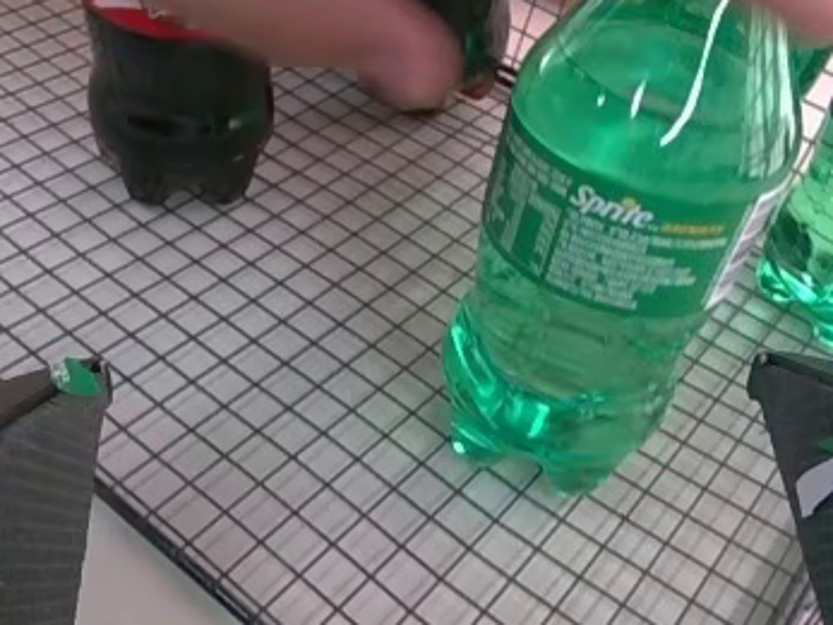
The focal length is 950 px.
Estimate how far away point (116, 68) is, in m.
0.290
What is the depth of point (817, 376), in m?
0.089
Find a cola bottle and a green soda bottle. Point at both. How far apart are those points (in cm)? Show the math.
Cola bottle: pixel (178, 97), depth ~ 29.3 cm
Green soda bottle: pixel (649, 150), depth ~ 19.0 cm
Difference across the image ~ 11.8 cm
Depth difference = 29.3 - 19.0 = 10.3 cm
Distance = sqrt(difference across the image**2 + depth difference**2) = sqrt(11.8**2 + 10.3**2) = 15.7 cm
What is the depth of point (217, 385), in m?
0.277
